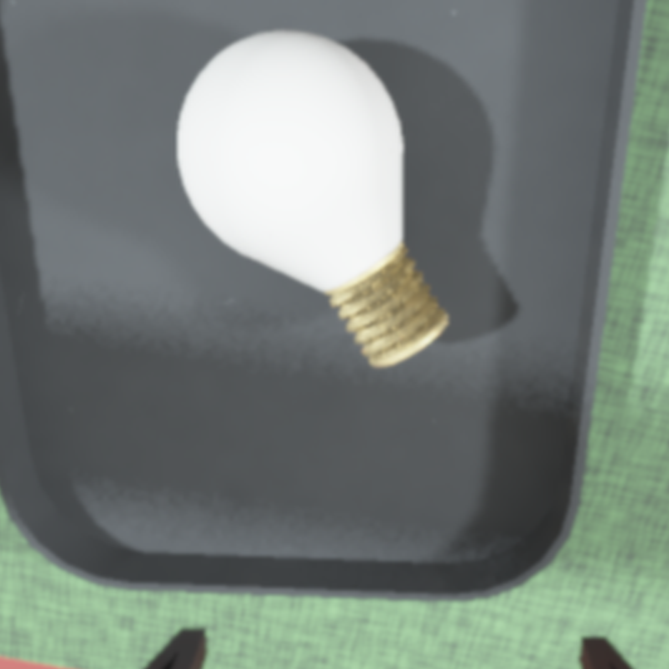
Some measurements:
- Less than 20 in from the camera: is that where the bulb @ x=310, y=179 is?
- yep
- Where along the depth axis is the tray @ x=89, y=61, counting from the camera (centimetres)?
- 26.3 cm, roughly.
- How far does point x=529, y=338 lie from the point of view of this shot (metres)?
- Around 0.275 m.
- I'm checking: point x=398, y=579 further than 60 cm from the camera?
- nope
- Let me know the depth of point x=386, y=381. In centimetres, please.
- Around 28.4 cm.
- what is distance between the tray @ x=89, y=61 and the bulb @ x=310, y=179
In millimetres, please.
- It comes to 90 mm.
